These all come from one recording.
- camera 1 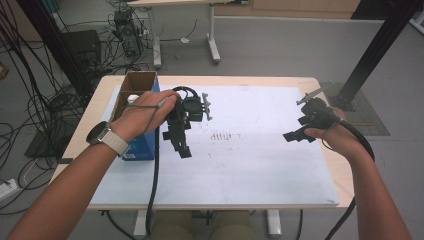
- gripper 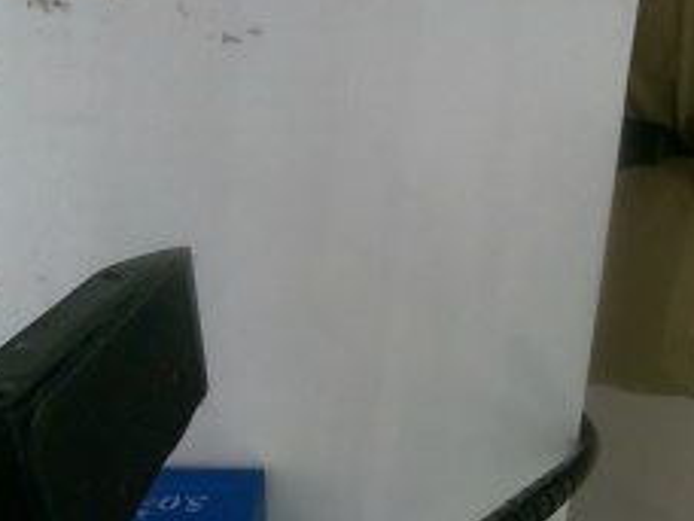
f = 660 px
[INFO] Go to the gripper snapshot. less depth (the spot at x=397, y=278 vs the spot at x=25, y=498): the spot at x=25, y=498
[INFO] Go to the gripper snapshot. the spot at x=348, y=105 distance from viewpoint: 25.0 cm
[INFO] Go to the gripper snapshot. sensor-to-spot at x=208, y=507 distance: 24.7 cm
